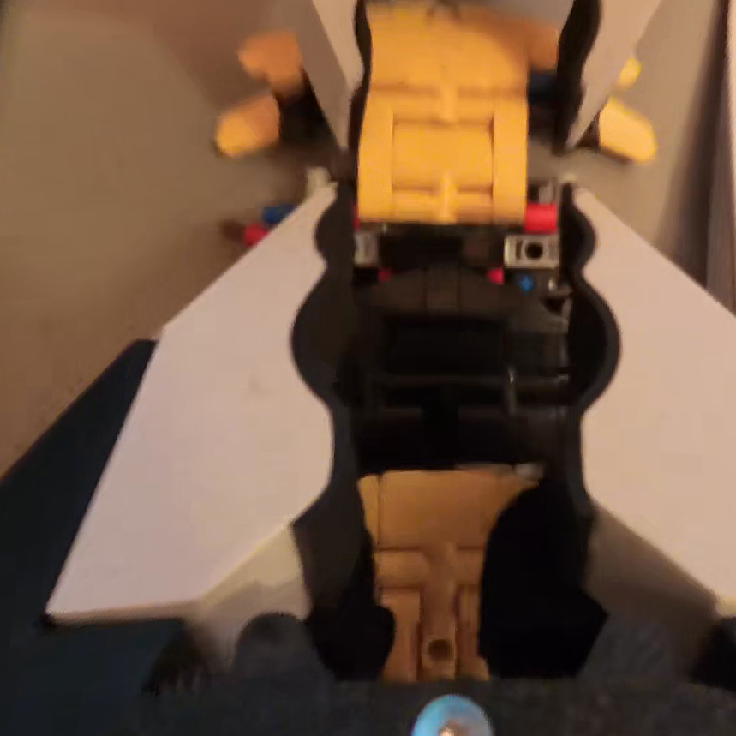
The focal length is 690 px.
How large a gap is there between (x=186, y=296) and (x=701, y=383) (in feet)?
0.525

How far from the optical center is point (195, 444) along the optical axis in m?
0.083

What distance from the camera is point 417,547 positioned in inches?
5.78

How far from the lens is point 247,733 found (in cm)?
5.6

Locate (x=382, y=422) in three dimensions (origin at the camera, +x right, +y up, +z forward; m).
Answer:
(0.005, -0.011, 0.167)

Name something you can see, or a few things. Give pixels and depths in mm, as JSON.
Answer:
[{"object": "yellow hood", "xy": [444, 154], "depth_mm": 158}]

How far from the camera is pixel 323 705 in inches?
2.25

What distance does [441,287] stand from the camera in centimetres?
16.3

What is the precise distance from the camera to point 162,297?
211 millimetres

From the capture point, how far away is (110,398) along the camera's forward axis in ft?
0.298

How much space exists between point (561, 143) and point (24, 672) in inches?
5.68

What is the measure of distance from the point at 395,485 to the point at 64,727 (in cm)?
8.8

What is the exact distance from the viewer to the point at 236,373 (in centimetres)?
9.2

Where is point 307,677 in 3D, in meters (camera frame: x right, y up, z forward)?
(-0.004, -0.024, 0.062)
